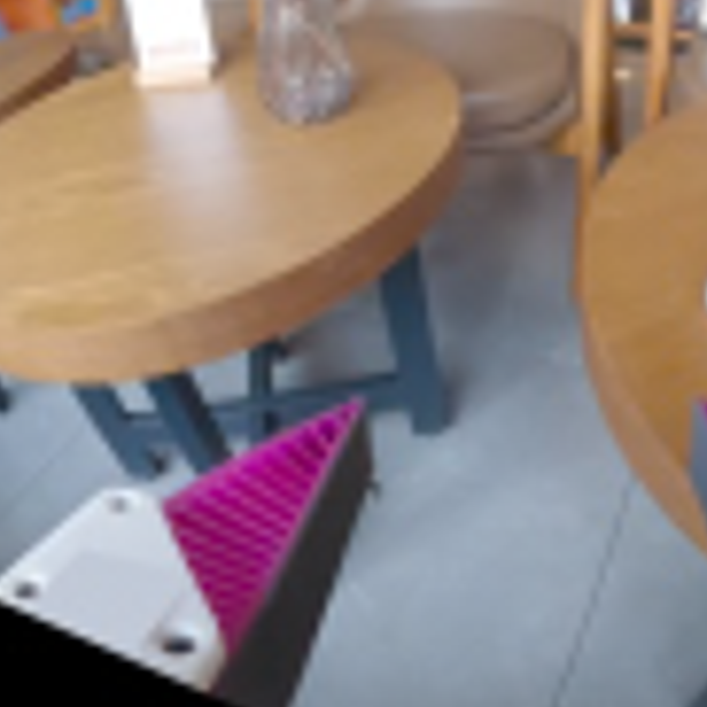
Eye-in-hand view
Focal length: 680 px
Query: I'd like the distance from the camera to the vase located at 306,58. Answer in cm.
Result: 57.9 centimeters
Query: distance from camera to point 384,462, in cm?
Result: 100.3 centimeters
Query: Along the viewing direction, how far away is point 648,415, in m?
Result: 0.311 meters
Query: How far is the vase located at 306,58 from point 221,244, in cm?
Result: 21.5 centimeters
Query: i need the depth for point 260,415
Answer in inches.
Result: 36.6 inches
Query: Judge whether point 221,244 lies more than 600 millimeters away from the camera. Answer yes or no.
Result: no
